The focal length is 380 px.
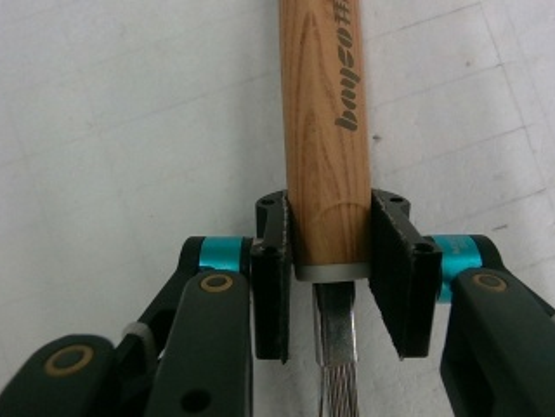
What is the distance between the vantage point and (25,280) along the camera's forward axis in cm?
11.0

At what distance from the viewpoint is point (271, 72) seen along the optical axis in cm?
11.1

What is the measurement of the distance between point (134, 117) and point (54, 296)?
0.057 metres

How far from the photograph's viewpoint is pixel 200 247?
0.082 meters

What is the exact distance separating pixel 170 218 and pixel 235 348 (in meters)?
0.064

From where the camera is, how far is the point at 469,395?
6.7 centimetres

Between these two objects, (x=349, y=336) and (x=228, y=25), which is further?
(x=228, y=25)

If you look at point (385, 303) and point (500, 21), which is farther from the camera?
point (500, 21)

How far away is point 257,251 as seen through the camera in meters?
0.072

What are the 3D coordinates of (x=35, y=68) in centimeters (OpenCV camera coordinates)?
(-7.1, -4.1, 11.1)

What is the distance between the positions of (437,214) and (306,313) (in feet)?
0.160

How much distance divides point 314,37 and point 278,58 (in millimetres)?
29

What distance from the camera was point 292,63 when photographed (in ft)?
0.282

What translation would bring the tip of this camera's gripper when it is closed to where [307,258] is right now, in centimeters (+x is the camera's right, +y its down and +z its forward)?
(-0.5, 0.3, -2.7)

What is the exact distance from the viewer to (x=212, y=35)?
111mm

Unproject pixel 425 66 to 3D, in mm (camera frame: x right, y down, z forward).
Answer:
(44, -42, 110)

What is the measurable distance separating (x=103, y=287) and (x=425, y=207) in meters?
0.097

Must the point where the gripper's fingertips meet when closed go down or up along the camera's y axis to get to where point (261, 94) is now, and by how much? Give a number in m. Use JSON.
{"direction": "up", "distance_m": 0.042}

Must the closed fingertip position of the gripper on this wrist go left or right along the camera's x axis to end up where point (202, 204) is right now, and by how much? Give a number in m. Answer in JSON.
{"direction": "left", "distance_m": 0.034}

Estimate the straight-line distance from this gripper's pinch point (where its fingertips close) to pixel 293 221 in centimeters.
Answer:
2.6

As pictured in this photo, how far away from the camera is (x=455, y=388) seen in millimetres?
70

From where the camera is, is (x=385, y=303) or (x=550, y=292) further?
(x=550, y=292)

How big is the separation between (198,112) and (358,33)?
0.050 m

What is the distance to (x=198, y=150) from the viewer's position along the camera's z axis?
11.1cm

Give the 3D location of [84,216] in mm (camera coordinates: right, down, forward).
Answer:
(-56, 2, 110)
